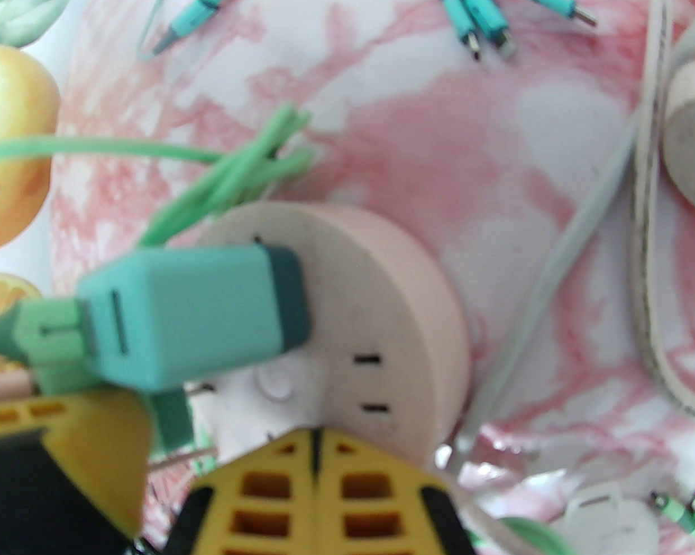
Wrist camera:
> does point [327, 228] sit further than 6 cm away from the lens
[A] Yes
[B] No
A
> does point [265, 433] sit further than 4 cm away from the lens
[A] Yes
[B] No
A
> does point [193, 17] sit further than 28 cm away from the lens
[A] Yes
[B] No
B
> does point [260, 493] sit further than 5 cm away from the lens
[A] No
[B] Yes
B
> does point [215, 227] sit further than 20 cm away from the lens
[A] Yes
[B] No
B
